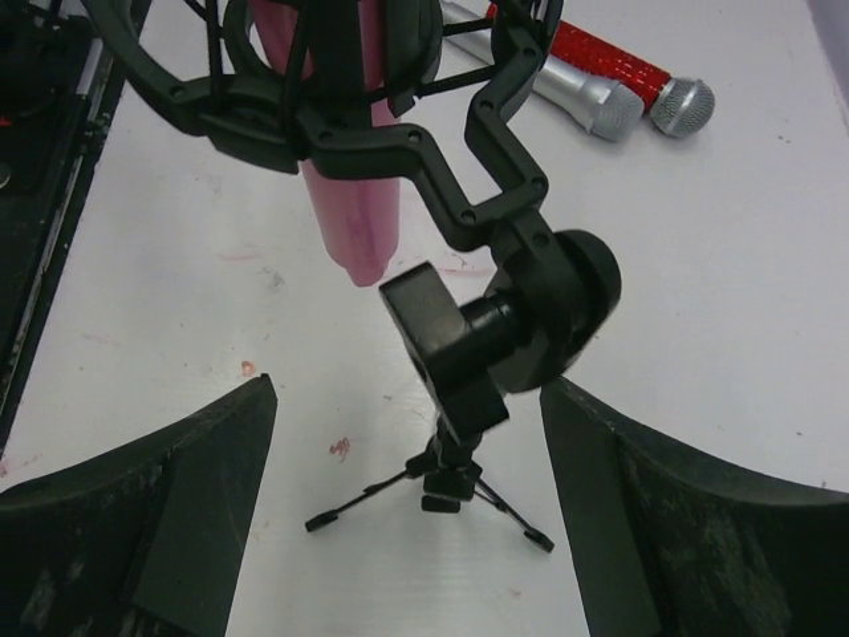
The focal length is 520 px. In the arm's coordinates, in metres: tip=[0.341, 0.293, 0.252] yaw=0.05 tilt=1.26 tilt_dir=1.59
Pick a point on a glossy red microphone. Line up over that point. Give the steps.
Glossy red microphone: pixel (679, 102)
Spot straight below the gripper: (406, 390)
Offset right in the image ≈ 0.249 m
Offset up in the image ≈ 0.309 m
Image right, in the arm's axes = (cos(yaw), sin(yaw)) = (cos(0.05), sin(0.05)) = (0.999, 0.050)
Image up, in the arm's axes = (-sin(yaw), cos(yaw)) = (-0.050, 0.999)
Move = offset right × image right + offset up × image up = 0.249 × (0.999, 0.050) + 0.309 × (-0.050, 0.999) = (0.233, 0.321) m
Target = tip + move = (0.341, 0.293) + (0.233, 0.321) = (0.574, 0.614) m
Distance to move = √(0.233² + 0.321²) = 0.397 m
Lined up to begin with (within 0.02 m)? 0.397 ≥ 0.02, so no
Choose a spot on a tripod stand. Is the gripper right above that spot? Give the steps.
Tripod stand: pixel (453, 481)
Spot straight below the gripper: (406, 390)
Offset right in the image ≈ 0.023 m
Offset up in the image ≈ -0.017 m
Image right, in the arm's axes = (cos(yaw), sin(yaw)) = (cos(0.05), sin(0.05)) = (0.999, 0.050)
Image up, in the arm's axes = (-sin(yaw), cos(yaw)) = (-0.050, 0.999)
Move = offset right × image right + offset up × image up = 0.023 × (0.999, 0.050) + (-0.017) × (-0.050, 0.999) = (0.024, -0.016) m
Target = tip + move = (0.341, 0.293) + (0.024, -0.016) = (0.365, 0.277) m
Distance to move = √(0.024² + (-0.016)²) = 0.029 m
Lined up (within 0.02 m)? 0.029 ≥ 0.02, so no
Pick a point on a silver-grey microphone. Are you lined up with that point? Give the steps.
Silver-grey microphone: pixel (602, 105)
Spot straight below the gripper: (406, 390)
Offset right in the image ≈ 0.178 m
Offset up in the image ≈ 0.304 m
Image right, in the arm's axes = (cos(yaw), sin(yaw)) = (cos(0.05), sin(0.05)) = (0.999, 0.050)
Image up, in the arm's axes = (-sin(yaw), cos(yaw)) = (-0.050, 0.999)
Move = offset right × image right + offset up × image up = 0.178 × (0.999, 0.050) + 0.304 × (-0.050, 0.999) = (0.163, 0.313) m
Target = tip + move = (0.341, 0.293) + (0.163, 0.313) = (0.504, 0.606) m
Distance to move = √(0.163² + 0.313²) = 0.353 m
Lined up (within 0.02 m)? 0.353 ≥ 0.02, so no
